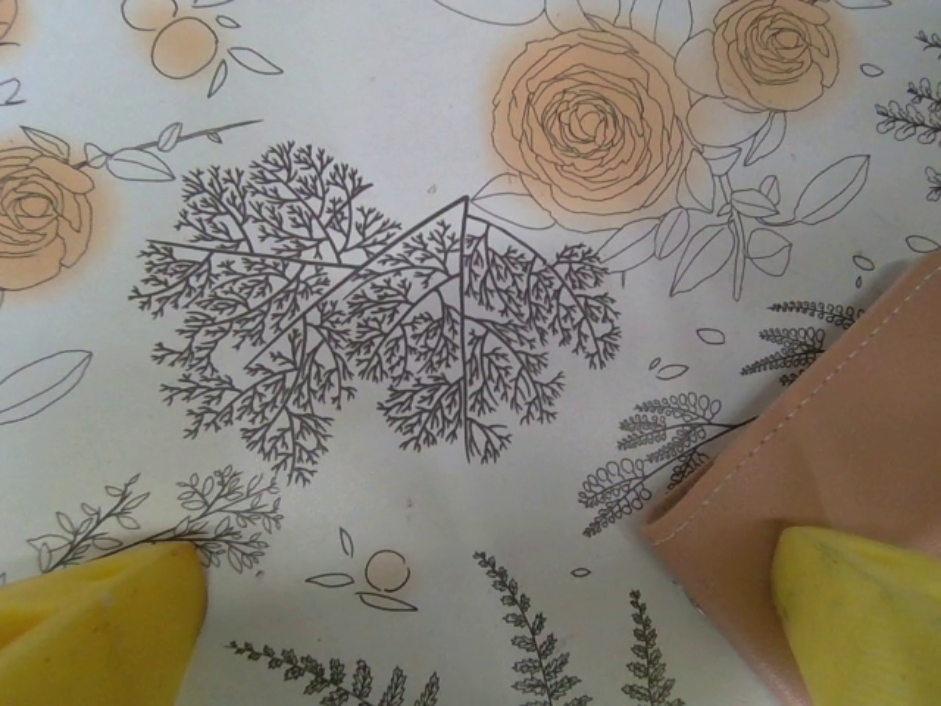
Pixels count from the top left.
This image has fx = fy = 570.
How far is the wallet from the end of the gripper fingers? around 6.2 centimetres
